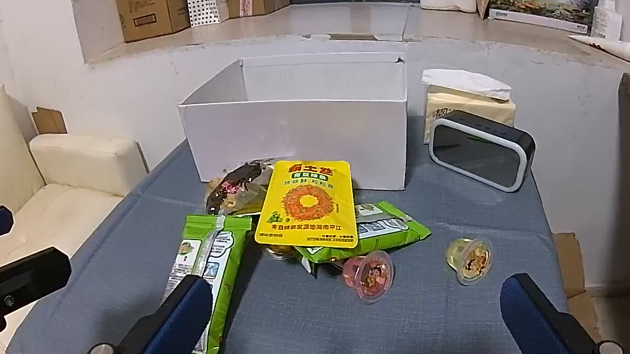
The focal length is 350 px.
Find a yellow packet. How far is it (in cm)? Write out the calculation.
Pixel: (307, 209)
Endpoints: (265, 201), (353, 204)
Size in pixels = sqrt((353 - 265)**2 + (204 - 201)**2) = 88 px
Physical size ~ 8.4 cm
Depth = focal length * physical size / size in pixels = 350 * 8.4 / 88 = 33.4 cm
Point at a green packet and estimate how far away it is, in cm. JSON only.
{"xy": [212, 242], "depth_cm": 30.8}
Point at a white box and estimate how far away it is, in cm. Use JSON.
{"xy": [297, 106], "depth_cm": 37.7}
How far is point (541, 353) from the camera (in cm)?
7.5
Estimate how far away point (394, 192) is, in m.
0.426
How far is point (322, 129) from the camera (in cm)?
39.2
